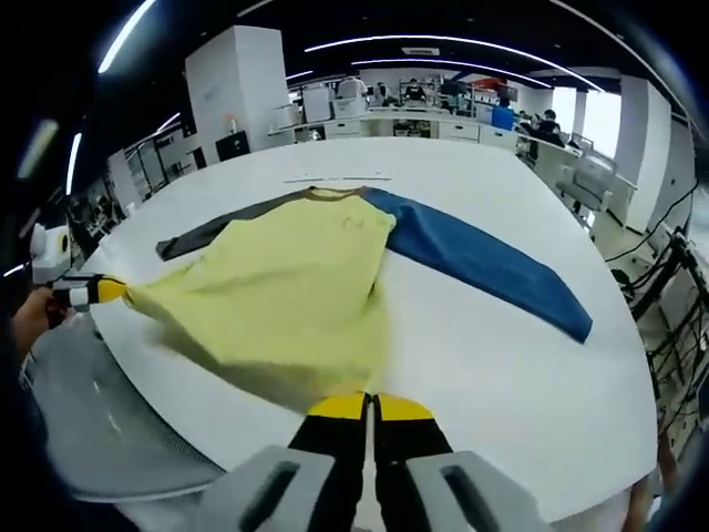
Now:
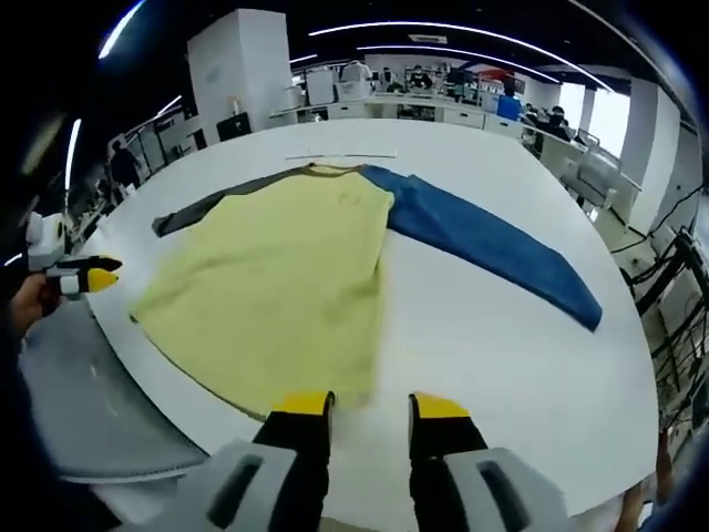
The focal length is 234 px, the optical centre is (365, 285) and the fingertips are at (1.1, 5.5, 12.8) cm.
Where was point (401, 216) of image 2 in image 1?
[399, 238]
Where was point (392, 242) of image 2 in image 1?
[389, 261]
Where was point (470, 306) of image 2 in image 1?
[463, 324]
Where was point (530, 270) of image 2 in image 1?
[521, 287]
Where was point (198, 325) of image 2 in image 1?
[210, 347]
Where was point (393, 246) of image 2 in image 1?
[390, 266]
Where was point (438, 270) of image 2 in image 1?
[434, 290]
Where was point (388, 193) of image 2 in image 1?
[389, 216]
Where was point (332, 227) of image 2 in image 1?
[336, 252]
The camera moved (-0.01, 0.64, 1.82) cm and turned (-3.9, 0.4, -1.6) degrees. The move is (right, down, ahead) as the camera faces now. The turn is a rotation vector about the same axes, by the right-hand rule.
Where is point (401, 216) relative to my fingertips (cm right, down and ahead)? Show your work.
In image 1: (399, 238)
Lens distortion: small
Without the rotation = (399, 238) rotated by (3.9, -0.4, 1.6) degrees = (399, 222)
Disparity in y = 222 − 216 = 6 px, too small to triangulate
Depth by eye ≈ 28.7 cm
Right of the camera ≈ 4.6 cm
Down from the camera ≈ -8.7 cm
Offset = (right, down, depth) − fingertips = (4.6, -8.7, 28.7) − (1.1, 5.5, 12.8) = (3.5, -14.2, 15.9) cm
Between the fingers? no
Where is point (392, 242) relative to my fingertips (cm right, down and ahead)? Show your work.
In image 1: (389, 261)
Lens distortion: small
Without the rotation = (389, 261) rotated by (3.9, -0.4, 1.6) degrees = (388, 245)
Disparity in x = 388 − 392 = -4 px, too small to triangulate
Depth by eye ≈ 26.2 cm
Right of the camera = (x − centre x) × depth / focal length = (392 − 365) × 26.2 / 234 = 3.0 cm
Down from the camera = (y − centre y) × depth / focal length = (242 − 285) × 26.2 / 234 = -4.8 cm
Offset = (right, down, depth) − fingertips = (3.0, -4.8, 26.2) − (1.1, 5.5, 12.8) = (1.9, -10.3, 13.4) cm
Between the fingers? no
